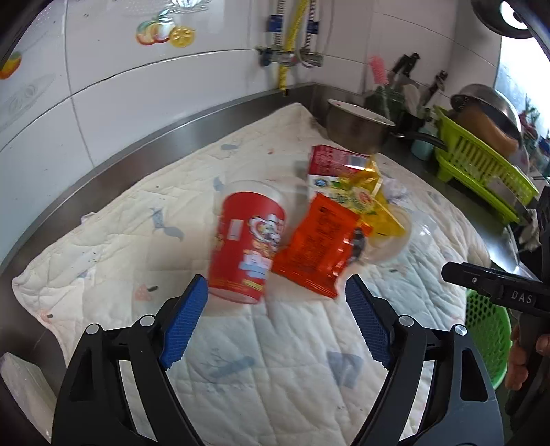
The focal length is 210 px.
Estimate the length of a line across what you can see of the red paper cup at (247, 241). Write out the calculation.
Real size: about 6.7 cm
Opposite edges: (215, 237), (279, 246)
Apparent size = sqrt((279 - 215)^2 + (246 - 237)^2) = 65 px
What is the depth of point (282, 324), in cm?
20.6
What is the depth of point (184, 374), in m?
0.155
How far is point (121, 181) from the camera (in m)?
0.222
